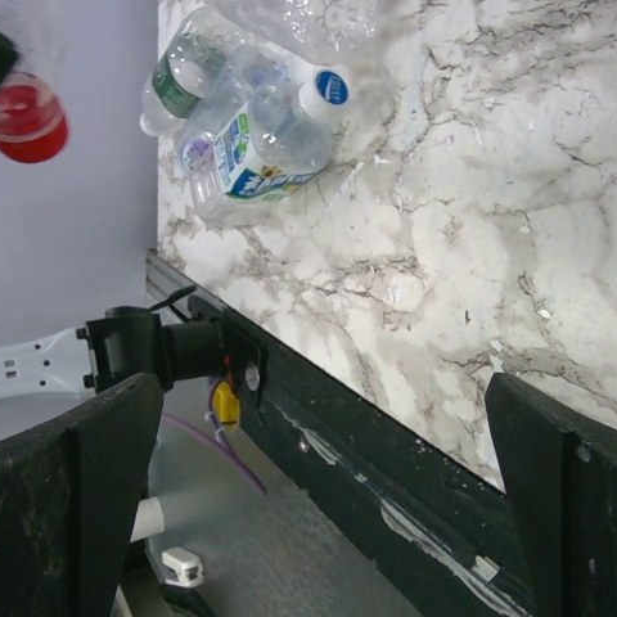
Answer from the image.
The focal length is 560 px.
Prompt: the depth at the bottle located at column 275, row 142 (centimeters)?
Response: 39.5 cm

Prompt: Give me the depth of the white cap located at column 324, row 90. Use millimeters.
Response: 367 mm

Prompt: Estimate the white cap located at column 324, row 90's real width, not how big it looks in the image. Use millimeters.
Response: 34 mm

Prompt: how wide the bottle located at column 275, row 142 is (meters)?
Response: 0.072 m

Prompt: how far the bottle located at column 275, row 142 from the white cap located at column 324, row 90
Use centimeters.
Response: 5.2 cm

